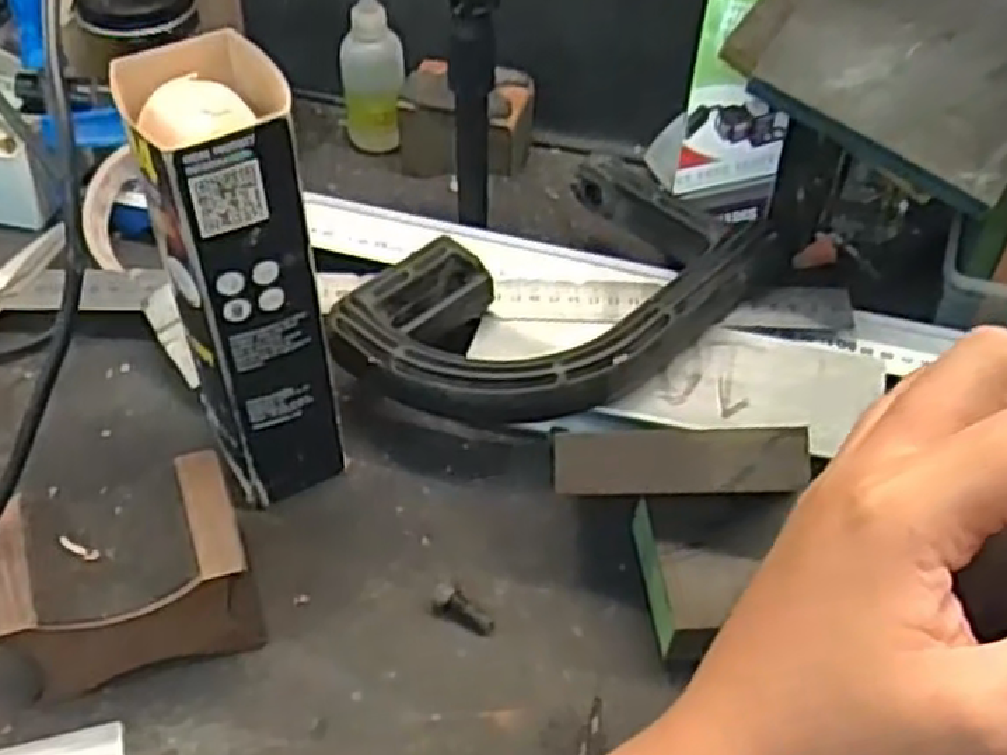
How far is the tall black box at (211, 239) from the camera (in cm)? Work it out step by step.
Opposite edges: (184, 38), (316, 486)
True span ~ 19.2 cm
Apparent span = sqrt((316 - 184)**2 + (486 - 38)**2) = 467 px
Focal length ~ 1060 px
Distance from the camera = focal length * true span / apparent span = 1060 * 19.2 / 467 = 43.6 cm
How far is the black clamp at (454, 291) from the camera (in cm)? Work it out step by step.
Opposite edges: (363, 384), (768, 222)
True span ~ 21.3 cm
Apparent span = sqrt((768 - 363)**2 + (384 - 222)**2) = 436 px
Distance from the camera = focal length * true span / apparent span = 1060 * 21.3 / 436 = 51.8 cm
